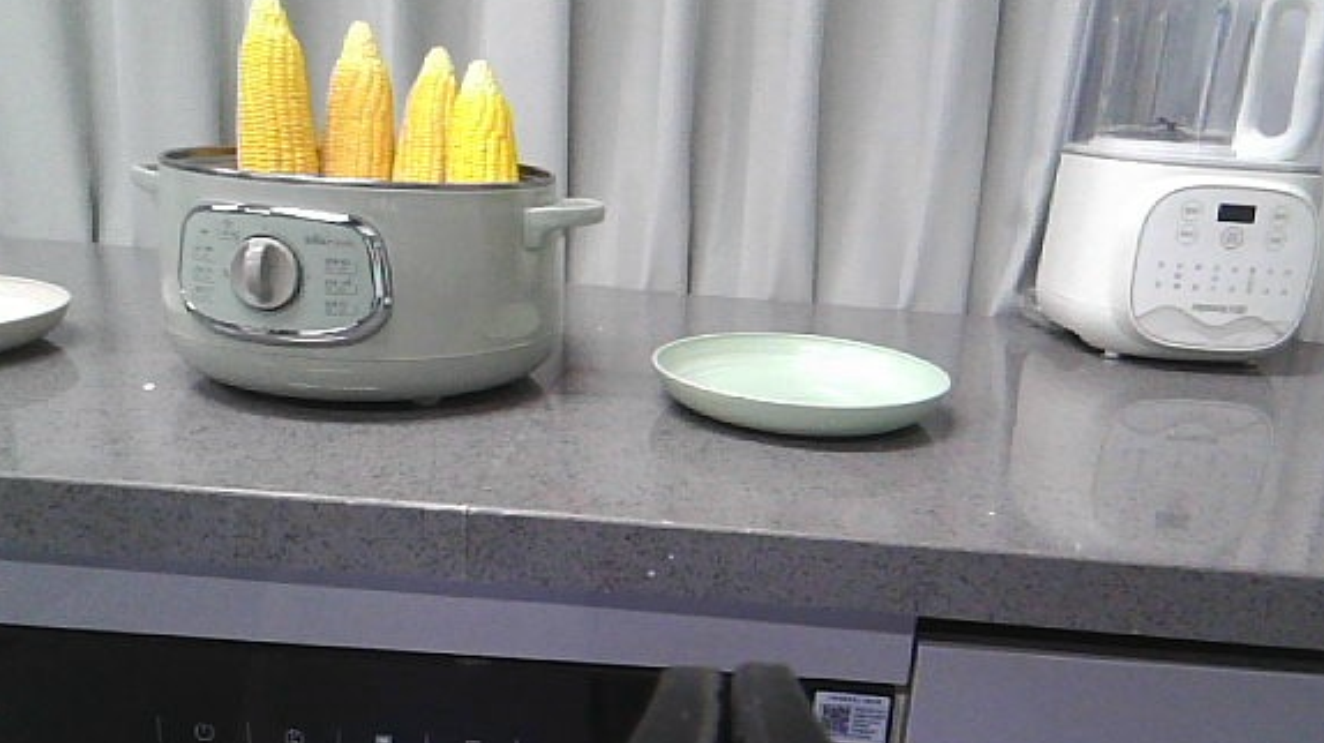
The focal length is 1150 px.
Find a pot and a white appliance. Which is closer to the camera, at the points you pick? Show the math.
Pot: at (307, 287), depth ≈ 63.6 cm
White appliance: at (1184, 229), depth ≈ 92.9 cm
Compare the depths: 63.6 < 92.9
Answer: pot
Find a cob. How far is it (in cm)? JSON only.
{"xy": [277, 132], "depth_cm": 75.3}
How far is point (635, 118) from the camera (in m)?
1.127
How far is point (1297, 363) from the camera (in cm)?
104.4
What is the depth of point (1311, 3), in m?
0.914
